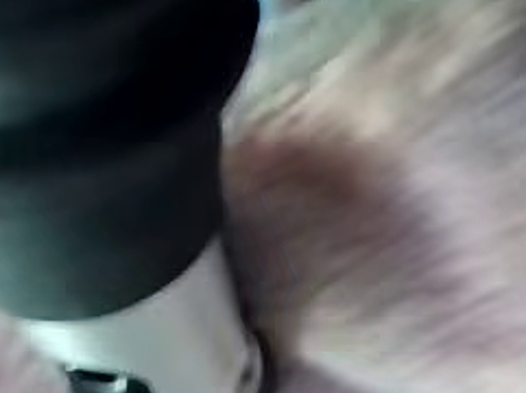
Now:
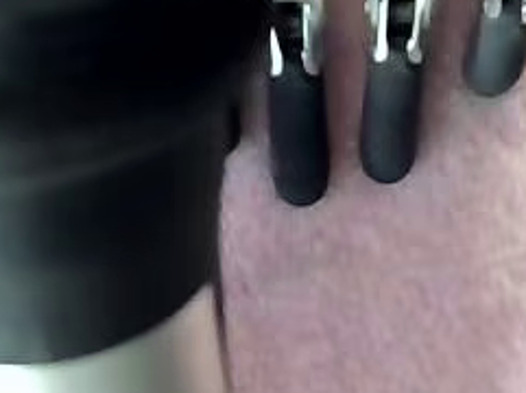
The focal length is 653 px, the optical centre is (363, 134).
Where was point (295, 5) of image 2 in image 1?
moved
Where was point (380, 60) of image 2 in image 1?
moved
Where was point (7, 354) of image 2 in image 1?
on the gripper
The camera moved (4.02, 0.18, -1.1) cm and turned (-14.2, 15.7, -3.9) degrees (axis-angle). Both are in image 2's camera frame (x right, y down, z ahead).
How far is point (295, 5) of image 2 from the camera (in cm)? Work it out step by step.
Match in image 1: it moved, so can't triangulate
Depth by eye ≈ 15.7 cm
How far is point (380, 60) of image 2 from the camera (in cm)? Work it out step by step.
Match in image 1: it moved, so can't triangulate
Depth by eye ≈ 17.3 cm
